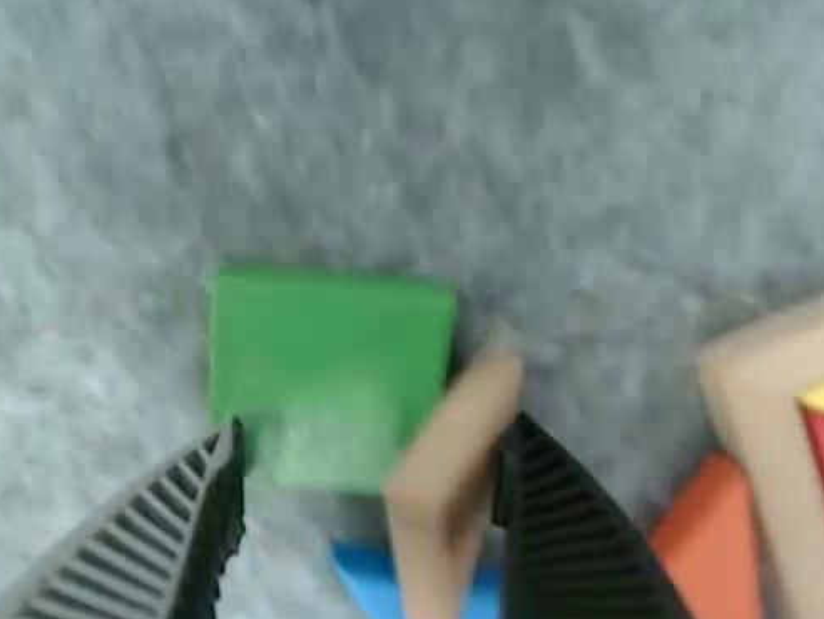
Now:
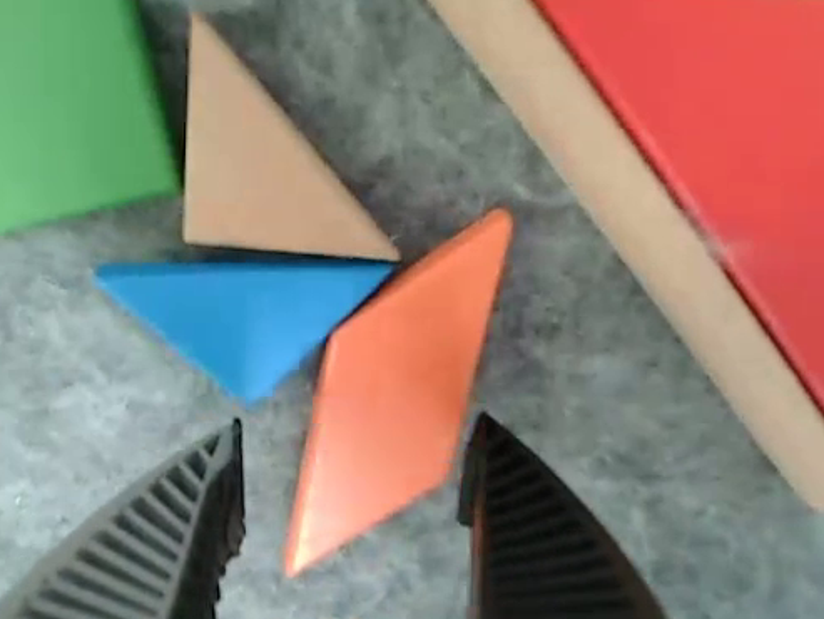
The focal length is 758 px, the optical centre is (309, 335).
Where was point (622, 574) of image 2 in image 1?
on the gripper
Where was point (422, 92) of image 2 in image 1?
[668, 460]
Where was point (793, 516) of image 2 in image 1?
out of view
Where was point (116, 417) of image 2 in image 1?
out of view
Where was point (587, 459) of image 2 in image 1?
out of view
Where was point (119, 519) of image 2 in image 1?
on the gripper
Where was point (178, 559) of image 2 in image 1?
on the gripper
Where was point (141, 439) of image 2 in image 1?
out of view
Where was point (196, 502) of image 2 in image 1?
on the gripper
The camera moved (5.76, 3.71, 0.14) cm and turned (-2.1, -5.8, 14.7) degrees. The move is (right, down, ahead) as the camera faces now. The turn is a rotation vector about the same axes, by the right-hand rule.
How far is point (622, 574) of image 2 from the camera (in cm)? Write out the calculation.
In image 1: it moves with the camera, so can't triangulate
Depth by eye ≈ 9.0 cm
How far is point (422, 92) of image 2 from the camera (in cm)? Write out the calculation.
In image 1: (668, 460)
Lens distortion: small
With the camera's turn undone = (668, 460) rotated by (2.1, 5.8, -14.7) degrees = (783, 328)
Disparity in x = 783 − 422 = 361 px
Pixels from centre = 783 − 309 = 474 px
Depth = (focal length × move right − pixels from centre × move ahead) ÷ disparity = (758 × 5.76 − 474 × 0.14) ÷ 361 = (4366.08 − 66.36) ÷ 361 = 4299.72 ÷ 361 = 11.9 cm
